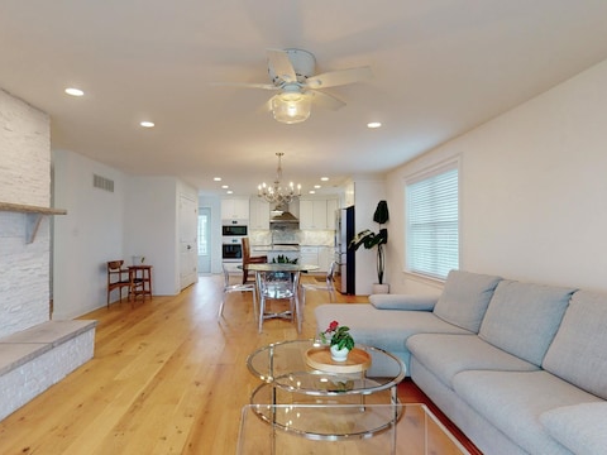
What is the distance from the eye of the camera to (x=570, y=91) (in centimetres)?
278

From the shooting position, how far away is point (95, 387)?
2.71m

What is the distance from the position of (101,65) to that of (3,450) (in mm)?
2390

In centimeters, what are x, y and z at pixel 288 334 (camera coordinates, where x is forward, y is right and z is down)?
(432, -19, 129)

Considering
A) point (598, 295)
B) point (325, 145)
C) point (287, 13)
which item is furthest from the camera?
point (325, 145)

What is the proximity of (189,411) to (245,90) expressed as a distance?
7.82ft

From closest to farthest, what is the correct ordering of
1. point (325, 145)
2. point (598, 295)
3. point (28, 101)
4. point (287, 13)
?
point (287, 13), point (598, 295), point (28, 101), point (325, 145)

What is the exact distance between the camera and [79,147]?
14.6ft

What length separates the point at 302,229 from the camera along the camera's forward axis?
1040cm

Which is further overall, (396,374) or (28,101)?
(28,101)

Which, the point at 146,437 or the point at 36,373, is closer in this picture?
the point at 146,437

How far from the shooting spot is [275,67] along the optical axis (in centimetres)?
202

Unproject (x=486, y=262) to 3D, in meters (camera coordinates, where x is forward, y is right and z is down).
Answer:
(3.87, 1.87, 0.36)

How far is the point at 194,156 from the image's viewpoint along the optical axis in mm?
4977

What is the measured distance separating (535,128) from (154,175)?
18.9 ft

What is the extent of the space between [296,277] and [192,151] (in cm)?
221

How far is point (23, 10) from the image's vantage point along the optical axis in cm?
171

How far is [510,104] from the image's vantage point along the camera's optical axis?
10.7ft

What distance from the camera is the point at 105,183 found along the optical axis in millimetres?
5704

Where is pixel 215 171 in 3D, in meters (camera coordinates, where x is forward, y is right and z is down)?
(6.20, -1.56, -0.98)

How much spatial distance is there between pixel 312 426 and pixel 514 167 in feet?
9.33

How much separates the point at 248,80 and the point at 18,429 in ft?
9.01

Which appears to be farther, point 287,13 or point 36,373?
point 36,373
